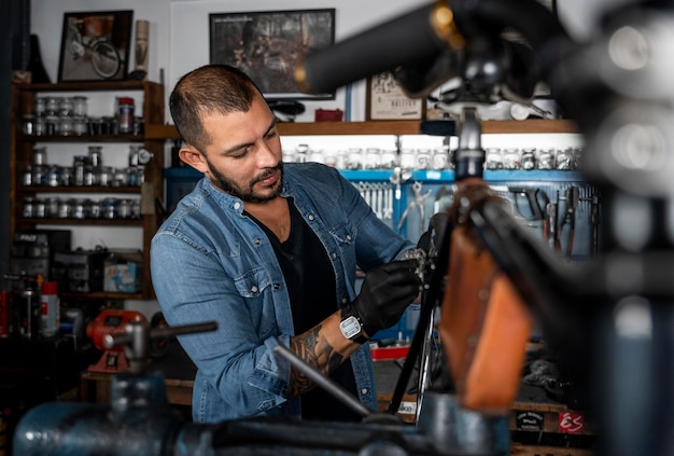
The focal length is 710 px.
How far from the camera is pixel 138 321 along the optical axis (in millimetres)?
810

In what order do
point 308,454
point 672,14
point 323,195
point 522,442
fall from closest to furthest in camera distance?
point 672,14
point 308,454
point 323,195
point 522,442

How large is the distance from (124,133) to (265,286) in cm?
371

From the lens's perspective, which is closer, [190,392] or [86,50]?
[190,392]

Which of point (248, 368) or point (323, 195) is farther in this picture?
point (323, 195)

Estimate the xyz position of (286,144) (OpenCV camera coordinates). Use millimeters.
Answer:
(-364, -603, 5129)

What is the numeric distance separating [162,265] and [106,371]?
2.52 metres

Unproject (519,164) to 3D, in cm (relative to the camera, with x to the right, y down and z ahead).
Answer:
(119, -42, 462)

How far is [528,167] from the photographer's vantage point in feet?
15.0

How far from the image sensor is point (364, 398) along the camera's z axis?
6.64ft

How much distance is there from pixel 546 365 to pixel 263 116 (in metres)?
2.61

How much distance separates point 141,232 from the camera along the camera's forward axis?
18.2 ft

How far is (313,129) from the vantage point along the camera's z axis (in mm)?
4730

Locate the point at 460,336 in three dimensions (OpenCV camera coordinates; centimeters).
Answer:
(11, 9, 61)

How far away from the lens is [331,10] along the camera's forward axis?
5145 millimetres

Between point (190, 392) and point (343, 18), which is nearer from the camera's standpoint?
point (190, 392)

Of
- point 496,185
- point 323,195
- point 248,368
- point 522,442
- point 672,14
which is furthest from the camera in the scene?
point 496,185

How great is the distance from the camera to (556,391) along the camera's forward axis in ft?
11.3

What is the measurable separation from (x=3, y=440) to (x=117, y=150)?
244cm

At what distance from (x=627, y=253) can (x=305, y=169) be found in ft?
6.30

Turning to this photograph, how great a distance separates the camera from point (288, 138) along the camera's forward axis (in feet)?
16.8

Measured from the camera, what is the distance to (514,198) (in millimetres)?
4691

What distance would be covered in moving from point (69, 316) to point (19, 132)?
63.2 inches
